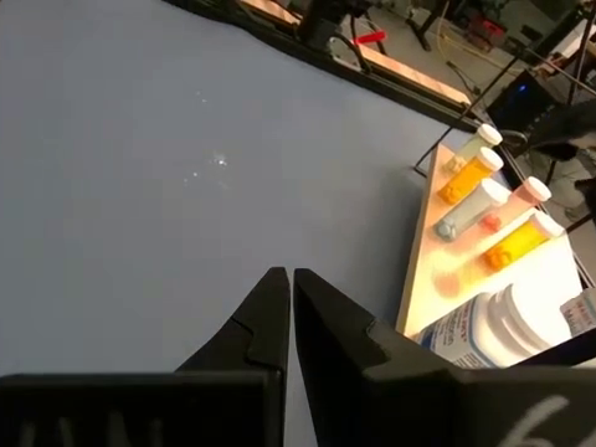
The surface at (505, 170) or the surface at (507, 128): which one is nearer the camera?
The surface at (505, 170), it seems.
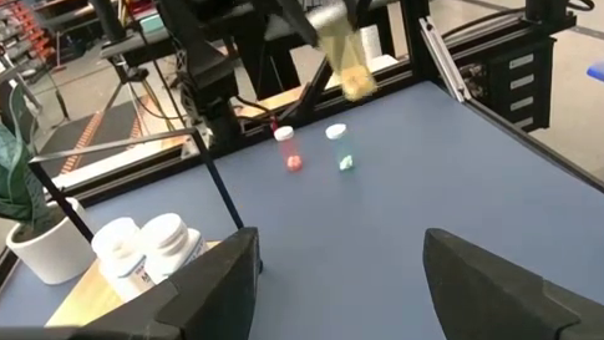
The surface at (471, 270) or the surface at (192, 207): which one is nearer the camera?
The surface at (471, 270), it seems.
